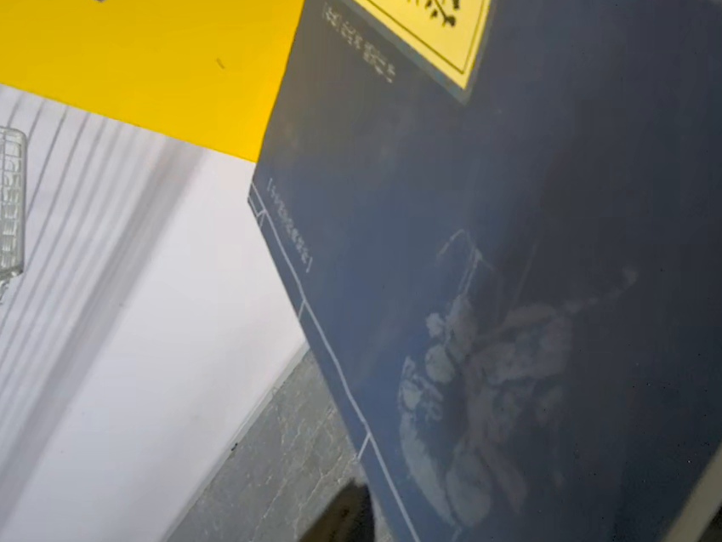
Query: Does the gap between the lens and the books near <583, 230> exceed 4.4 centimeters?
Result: yes
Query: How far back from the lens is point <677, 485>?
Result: 7.5 centimeters
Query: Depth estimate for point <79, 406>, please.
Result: 69.5 centimeters
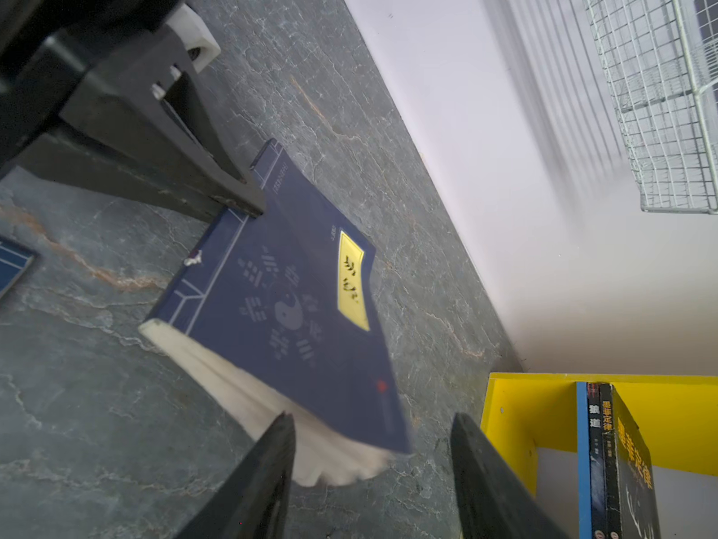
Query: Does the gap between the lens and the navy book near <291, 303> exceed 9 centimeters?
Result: yes
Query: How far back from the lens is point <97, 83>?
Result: 9.0 centimeters
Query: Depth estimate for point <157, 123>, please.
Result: 10.6 centimeters
